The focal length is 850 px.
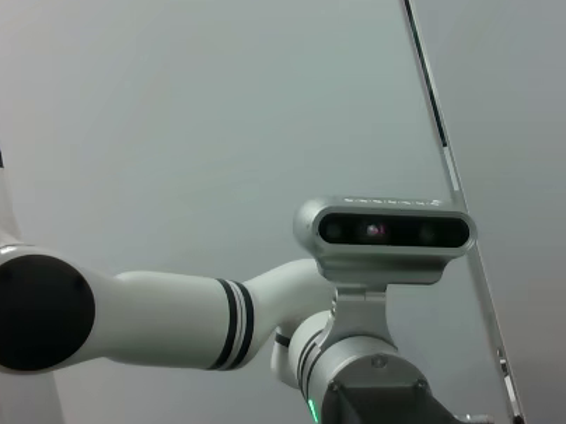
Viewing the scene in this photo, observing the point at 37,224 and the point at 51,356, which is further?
the point at 37,224

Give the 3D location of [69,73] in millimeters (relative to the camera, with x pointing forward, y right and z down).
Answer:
(756, -183, -120)

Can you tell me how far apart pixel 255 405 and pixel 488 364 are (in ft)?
0.622

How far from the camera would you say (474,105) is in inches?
26.65

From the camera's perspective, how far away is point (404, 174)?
2.240 ft

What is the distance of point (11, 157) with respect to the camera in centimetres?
76.7

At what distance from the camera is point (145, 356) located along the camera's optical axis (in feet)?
1.622

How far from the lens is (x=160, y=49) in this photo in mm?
736

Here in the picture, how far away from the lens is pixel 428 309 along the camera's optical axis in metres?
0.672

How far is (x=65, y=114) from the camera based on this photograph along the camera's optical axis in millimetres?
755

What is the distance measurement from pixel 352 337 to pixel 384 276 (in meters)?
0.039

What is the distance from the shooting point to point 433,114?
682 mm

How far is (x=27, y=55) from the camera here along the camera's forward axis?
768 millimetres

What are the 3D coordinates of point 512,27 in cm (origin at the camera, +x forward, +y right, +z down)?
(67.6, 18.5, -15.0)

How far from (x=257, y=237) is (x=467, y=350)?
19.4 centimetres

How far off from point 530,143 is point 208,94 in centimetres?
27.0

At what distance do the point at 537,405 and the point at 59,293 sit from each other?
389 mm

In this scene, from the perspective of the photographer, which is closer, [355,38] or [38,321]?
[38,321]

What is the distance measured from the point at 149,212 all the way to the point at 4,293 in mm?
297

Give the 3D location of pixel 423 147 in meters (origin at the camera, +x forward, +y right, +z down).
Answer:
(0.682, 0.114, -0.053)

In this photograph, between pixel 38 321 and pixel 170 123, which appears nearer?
pixel 38 321
